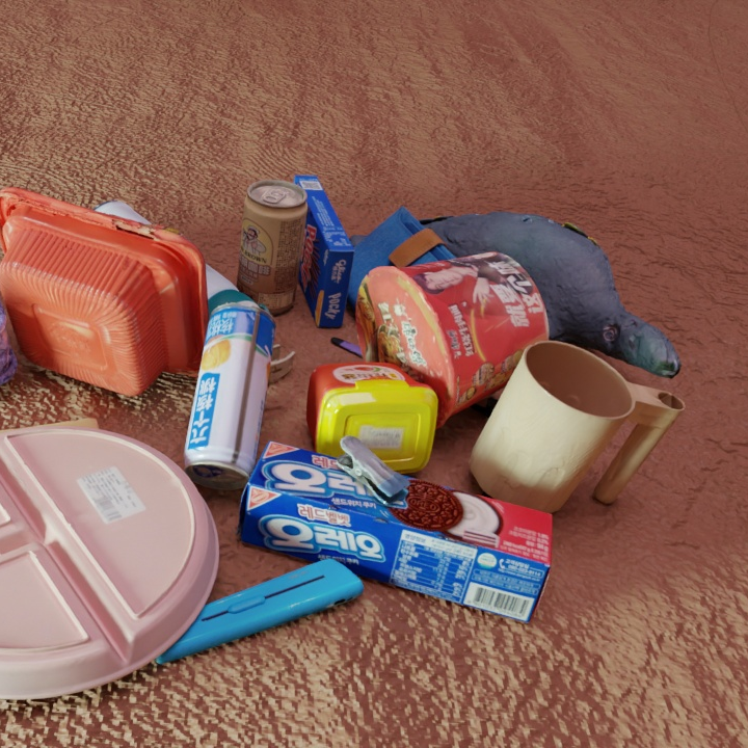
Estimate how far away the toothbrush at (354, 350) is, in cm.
83.9
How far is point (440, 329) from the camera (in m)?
0.72
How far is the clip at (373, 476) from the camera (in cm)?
64.4
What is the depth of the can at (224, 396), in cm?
71.8
